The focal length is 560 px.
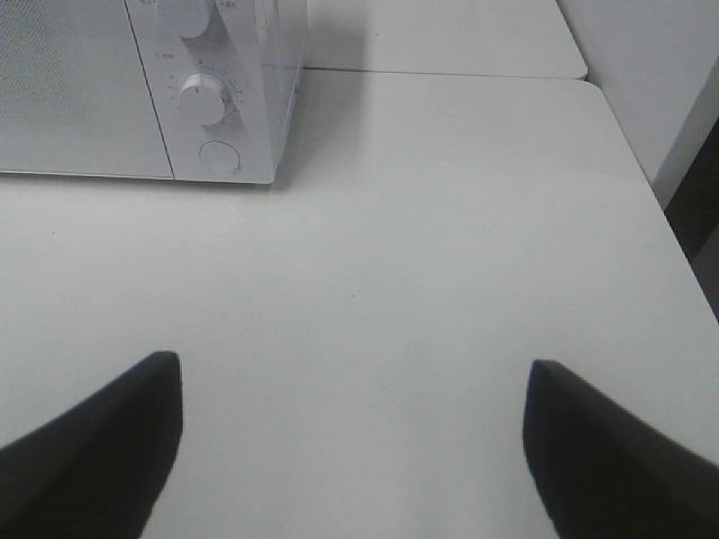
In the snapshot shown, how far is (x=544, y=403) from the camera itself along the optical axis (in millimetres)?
112

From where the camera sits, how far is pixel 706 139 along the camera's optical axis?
516 millimetres

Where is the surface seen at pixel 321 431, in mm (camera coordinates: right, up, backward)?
(-25, -119, -369)

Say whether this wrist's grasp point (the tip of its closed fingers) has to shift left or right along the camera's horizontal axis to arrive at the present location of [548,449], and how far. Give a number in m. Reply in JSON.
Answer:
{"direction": "right", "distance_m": 0.037}

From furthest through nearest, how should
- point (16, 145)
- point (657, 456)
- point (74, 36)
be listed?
point (16, 145) > point (74, 36) > point (657, 456)

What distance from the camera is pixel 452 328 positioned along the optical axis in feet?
1.404

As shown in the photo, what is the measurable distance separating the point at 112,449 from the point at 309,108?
57.9cm

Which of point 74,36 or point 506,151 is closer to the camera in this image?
point 74,36

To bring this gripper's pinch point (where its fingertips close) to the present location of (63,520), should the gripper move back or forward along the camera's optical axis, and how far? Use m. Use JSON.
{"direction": "back", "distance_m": 0.050}

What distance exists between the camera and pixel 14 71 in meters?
0.446

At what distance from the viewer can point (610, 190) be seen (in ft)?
1.791

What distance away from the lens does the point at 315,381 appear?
395mm

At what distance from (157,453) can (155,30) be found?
1.267 feet

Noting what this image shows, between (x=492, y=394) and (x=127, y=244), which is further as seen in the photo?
(x=127, y=244)

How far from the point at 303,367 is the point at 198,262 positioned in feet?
0.454

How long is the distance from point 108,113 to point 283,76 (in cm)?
16.1

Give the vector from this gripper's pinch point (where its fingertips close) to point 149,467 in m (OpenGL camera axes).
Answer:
(-0.038, -0.008, 0.019)

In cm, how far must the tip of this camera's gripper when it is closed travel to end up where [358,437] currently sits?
26.2

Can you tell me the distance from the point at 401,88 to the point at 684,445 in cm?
46.5

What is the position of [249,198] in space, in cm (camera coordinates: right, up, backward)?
(-10.3, 4.8, -52.6)

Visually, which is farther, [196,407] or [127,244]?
[127,244]

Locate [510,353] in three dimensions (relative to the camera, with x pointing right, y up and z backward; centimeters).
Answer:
(11.1, -7.6, -41.4)

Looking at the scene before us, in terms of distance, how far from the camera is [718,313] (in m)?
0.462

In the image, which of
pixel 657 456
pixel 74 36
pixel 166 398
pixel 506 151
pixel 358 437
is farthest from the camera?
pixel 506 151

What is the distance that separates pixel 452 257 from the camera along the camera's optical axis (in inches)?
18.87

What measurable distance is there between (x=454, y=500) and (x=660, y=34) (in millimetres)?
476

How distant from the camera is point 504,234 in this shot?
0.501 meters
